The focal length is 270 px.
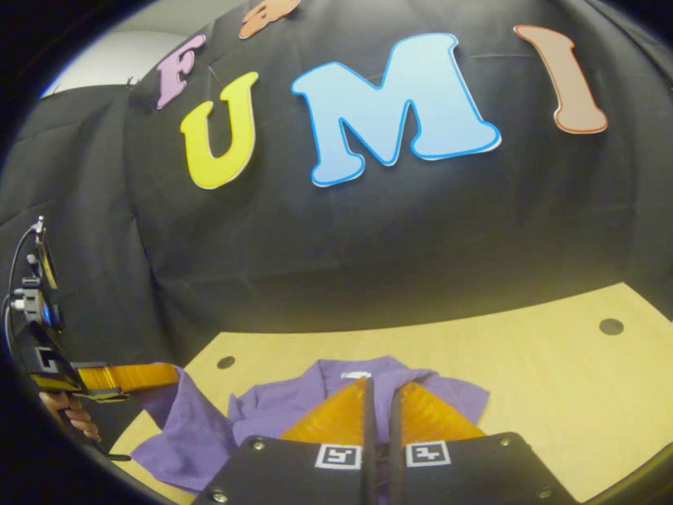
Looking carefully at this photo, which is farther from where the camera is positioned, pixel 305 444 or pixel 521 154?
pixel 521 154

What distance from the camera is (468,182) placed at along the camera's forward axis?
38.1cm

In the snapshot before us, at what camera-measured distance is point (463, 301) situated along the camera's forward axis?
0.460 m

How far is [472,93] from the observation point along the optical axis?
31.8cm

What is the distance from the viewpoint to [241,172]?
1.813 ft

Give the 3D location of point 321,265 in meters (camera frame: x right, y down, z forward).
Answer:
(-0.032, 0.032, 0.542)

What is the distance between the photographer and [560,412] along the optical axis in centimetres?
17.6

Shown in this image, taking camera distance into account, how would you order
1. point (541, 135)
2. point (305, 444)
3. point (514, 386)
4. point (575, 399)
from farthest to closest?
point (541, 135) > point (514, 386) > point (575, 399) > point (305, 444)

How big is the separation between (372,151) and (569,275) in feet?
1.573

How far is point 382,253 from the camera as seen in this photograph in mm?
483

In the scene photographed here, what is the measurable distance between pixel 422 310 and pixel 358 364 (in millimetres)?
181

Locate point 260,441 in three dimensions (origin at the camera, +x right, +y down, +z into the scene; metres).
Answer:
(-0.031, 0.073, 0.065)

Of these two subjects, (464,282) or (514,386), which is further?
(464,282)

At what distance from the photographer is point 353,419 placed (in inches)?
3.51

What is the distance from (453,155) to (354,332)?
0.450 metres

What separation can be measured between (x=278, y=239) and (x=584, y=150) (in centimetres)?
65.9

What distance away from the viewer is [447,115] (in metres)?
0.347

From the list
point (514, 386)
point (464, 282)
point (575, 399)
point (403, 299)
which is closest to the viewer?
point (575, 399)

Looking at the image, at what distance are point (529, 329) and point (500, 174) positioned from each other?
322 millimetres

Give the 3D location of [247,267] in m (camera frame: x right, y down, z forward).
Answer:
(-0.220, 0.040, 0.617)

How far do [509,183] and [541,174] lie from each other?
0.069 m

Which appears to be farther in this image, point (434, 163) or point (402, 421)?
point (434, 163)

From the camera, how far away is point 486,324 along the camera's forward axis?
427 millimetres
